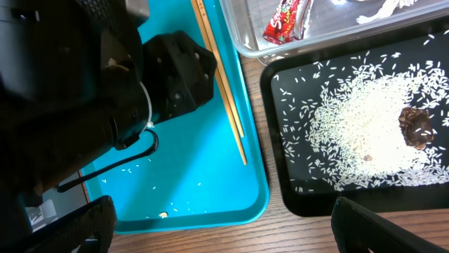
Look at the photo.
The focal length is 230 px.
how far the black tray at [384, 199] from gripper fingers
26.5 centimetres.
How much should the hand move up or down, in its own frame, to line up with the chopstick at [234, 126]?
Down 5.7 centimetres.
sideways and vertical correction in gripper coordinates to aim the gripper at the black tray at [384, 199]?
Right 19.2 centimetres; down 12.0 centimetres.
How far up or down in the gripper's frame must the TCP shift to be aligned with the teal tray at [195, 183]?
Down 15.0 centimetres.
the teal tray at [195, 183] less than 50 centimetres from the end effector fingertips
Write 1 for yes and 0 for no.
1
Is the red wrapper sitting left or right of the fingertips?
Right.
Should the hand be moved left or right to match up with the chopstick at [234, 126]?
Right.
